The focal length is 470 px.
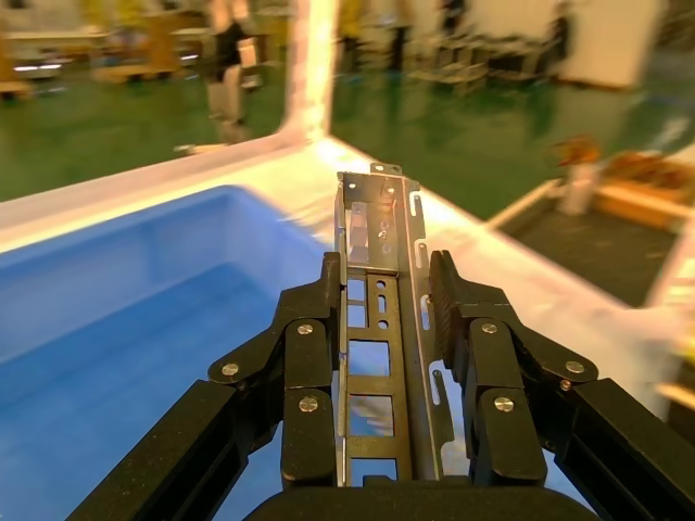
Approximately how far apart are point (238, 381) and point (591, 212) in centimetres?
170.2

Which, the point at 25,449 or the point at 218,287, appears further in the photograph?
the point at 218,287

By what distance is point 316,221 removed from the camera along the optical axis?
502mm

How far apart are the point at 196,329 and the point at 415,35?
525.4 cm

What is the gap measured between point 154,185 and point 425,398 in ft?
1.38

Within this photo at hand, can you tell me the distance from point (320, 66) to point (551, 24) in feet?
16.00

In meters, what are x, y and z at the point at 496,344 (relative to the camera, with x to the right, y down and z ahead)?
(0.036, 0.020, 0.112)

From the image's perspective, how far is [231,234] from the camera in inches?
16.18

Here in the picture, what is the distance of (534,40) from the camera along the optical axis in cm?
467.8

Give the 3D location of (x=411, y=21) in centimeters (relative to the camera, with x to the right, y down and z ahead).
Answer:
(65.7, -246.8, 485.9)

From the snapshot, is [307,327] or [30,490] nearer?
[307,327]

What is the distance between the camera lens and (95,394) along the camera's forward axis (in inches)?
11.69

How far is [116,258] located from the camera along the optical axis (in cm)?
33.6

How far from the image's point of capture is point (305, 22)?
1.837ft

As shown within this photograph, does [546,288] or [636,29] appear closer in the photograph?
[546,288]

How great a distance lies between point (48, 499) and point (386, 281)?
0.22 metres

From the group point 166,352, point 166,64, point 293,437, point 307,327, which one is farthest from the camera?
point 166,64

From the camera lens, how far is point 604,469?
0.09m

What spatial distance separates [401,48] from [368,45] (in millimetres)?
363

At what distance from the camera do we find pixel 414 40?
4.97 metres

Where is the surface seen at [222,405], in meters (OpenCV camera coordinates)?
(-0.025, 0.029, 0.095)

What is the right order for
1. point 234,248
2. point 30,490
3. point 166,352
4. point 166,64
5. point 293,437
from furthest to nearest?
point 166,64 → point 234,248 → point 166,352 → point 30,490 → point 293,437

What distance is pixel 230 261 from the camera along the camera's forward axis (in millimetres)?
417
